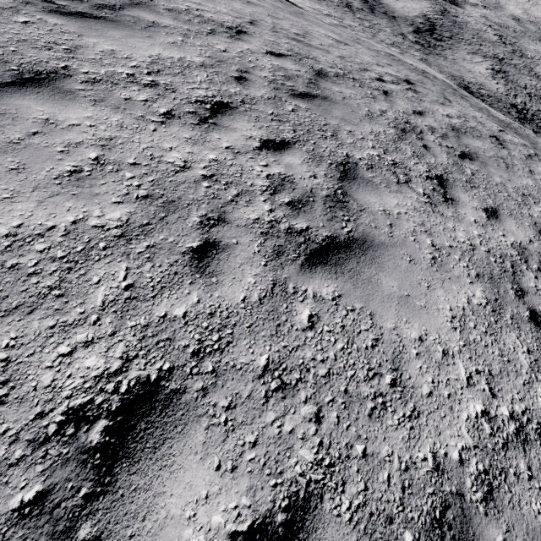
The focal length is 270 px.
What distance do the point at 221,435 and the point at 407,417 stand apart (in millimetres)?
1454

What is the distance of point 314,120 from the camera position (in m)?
4.88

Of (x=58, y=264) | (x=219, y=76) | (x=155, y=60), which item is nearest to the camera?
(x=58, y=264)

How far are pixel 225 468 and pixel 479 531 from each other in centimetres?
177

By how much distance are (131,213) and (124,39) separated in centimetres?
410

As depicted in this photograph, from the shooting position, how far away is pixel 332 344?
7.53 ft

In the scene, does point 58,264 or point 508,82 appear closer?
point 58,264

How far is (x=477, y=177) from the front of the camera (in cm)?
579

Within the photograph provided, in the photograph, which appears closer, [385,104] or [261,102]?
[261,102]

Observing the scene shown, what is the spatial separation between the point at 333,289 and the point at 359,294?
293 mm

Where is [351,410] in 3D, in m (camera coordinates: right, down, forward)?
(0.60, 1.04, 2.02)

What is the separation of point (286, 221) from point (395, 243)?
147 centimetres

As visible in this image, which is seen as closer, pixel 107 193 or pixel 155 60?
pixel 107 193

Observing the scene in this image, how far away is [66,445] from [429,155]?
695cm

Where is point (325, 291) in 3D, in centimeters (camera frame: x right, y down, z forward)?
(53, 20, 261)

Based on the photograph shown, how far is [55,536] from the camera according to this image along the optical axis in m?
1.26

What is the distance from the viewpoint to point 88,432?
1500 mm

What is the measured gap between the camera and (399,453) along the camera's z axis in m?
1.95

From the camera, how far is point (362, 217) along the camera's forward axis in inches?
138

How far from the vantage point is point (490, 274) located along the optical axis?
145 inches

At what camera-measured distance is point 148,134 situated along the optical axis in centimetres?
318

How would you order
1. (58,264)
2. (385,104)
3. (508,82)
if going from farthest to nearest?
1. (508,82)
2. (385,104)
3. (58,264)

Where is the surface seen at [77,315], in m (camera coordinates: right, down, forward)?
(-1.30, 0.30, 1.82)
